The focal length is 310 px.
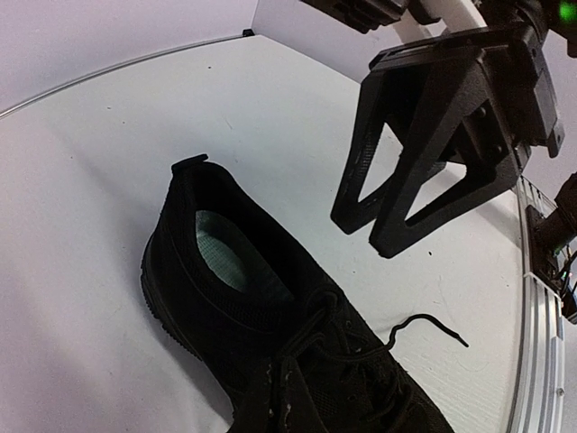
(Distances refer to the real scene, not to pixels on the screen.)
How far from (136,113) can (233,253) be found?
0.270m

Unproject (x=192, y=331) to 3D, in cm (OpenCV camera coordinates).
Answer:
(-4.9, 6.6, 15.6)

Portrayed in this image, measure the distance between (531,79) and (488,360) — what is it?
296 mm

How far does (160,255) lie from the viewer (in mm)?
166

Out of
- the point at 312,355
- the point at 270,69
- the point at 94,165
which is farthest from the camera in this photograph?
the point at 270,69

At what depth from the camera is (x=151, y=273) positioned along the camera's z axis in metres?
0.179

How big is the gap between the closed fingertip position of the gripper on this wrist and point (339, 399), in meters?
0.068

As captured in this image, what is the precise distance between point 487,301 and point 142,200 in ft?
1.324

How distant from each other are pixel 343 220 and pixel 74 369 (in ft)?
0.677

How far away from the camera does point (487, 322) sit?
0.286m

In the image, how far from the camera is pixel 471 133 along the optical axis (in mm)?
107

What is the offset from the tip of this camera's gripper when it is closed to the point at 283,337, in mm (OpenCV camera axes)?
(1, 7, 41)

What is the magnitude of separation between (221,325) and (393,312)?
0.188m

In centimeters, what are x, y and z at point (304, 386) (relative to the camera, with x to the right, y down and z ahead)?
(0.6, 4.7, 7.3)

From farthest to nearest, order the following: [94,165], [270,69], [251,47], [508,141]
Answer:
[251,47]
[270,69]
[94,165]
[508,141]

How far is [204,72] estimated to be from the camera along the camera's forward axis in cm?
46.7

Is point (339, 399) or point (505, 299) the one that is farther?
point (505, 299)

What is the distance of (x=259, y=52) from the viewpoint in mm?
581

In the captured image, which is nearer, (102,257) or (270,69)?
(102,257)

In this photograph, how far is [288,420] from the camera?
5.9 cm

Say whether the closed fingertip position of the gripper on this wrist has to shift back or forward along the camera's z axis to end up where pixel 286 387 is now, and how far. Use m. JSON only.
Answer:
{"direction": "back", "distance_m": 0.021}

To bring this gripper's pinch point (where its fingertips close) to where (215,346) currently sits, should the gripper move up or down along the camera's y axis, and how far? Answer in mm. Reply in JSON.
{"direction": "down", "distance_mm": 20}

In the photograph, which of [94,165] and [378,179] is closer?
[94,165]

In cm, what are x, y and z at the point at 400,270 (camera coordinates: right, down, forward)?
(12.6, 6.2, 30.3)

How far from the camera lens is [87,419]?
0.473 ft

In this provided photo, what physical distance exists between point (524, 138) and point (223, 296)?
16.1cm

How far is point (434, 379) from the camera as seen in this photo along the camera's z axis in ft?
0.749
